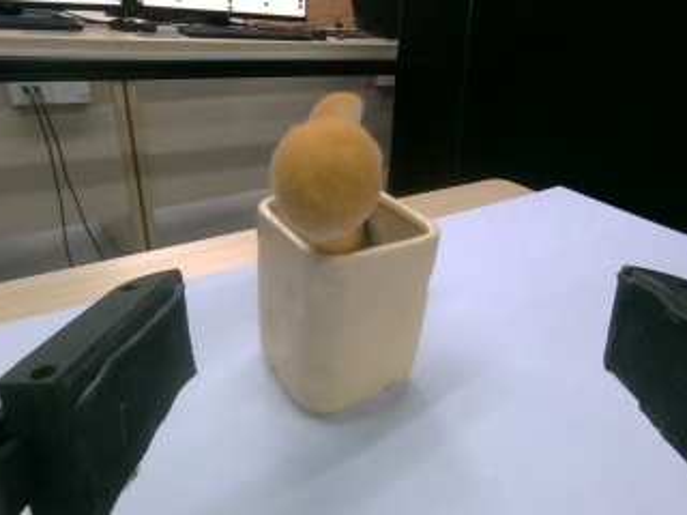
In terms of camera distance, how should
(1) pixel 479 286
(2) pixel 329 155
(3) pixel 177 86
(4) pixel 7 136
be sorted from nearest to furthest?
1. (2) pixel 329 155
2. (1) pixel 479 286
3. (4) pixel 7 136
4. (3) pixel 177 86

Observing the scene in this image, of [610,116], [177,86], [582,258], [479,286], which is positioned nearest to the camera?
[479,286]

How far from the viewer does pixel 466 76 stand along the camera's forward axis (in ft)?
4.727

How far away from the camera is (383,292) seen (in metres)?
0.237

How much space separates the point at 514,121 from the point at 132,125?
3.547 feet

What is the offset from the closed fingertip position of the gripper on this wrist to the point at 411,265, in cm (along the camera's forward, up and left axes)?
(12.6, 0.4, -2.3)

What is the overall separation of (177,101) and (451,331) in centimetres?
128.1

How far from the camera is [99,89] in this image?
4.042 ft

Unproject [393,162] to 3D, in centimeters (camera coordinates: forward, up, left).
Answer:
(150.2, 30.8, -16.3)

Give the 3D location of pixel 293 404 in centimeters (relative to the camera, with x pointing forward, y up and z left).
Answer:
(27.7, -8.7, 3.0)

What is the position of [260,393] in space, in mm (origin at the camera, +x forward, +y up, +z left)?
(283, -82, 50)

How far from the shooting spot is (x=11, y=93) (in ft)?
3.621

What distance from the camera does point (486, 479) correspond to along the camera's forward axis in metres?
0.242

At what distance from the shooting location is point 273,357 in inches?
11.23

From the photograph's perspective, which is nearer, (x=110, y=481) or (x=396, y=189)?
(x=110, y=481)

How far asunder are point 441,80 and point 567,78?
389 mm

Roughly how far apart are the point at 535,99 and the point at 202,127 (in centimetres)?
97.9

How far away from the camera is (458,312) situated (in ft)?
1.222

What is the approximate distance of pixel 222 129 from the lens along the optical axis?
149.7 cm

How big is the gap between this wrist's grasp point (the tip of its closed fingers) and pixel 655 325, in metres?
0.054

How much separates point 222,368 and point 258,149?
1.404 meters

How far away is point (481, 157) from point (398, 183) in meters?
0.278

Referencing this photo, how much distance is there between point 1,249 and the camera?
145.5 cm

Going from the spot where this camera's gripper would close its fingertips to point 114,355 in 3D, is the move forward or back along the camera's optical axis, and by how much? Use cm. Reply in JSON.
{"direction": "back", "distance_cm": 4.3}

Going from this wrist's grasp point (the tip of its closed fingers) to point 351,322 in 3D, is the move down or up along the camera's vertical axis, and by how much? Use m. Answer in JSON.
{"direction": "down", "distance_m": 0.025}

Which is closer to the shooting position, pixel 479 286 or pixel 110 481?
pixel 110 481

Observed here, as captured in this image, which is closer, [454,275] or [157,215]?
[454,275]
